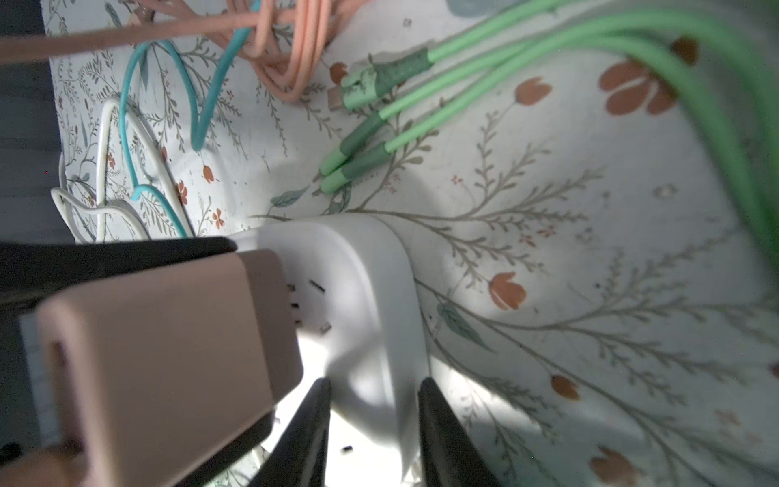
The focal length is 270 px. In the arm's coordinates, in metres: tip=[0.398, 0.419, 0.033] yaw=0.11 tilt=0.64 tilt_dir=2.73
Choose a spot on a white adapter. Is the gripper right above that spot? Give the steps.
White adapter: at (345, 259)
Going straight down, the gripper lands at: (373, 393)
Gap right in the picture ≈ -0.007 m
Gap up in the picture ≈ 0.044 m
Picture right, in the arm's axes = (cos(yaw), sin(yaw)) = (cos(0.11), sin(0.11)) = (0.994, 0.110)
Picture up, in the arm's axes = (-sin(yaw), cos(yaw)) = (-0.110, 0.994)
Move = gap right * picture right + gap up * picture up = -0.007 * (0.994, 0.110) + 0.044 * (-0.110, 0.994) = (-0.012, 0.043) m
Target = tip + move = (0.398, 0.419) + (-0.012, 0.043) = (0.386, 0.462) m
Distance to move = sqrt((-0.012)^2 + 0.043^2) = 0.045 m
Lined up (within 0.02 m)? 0.045 >= 0.02, so no
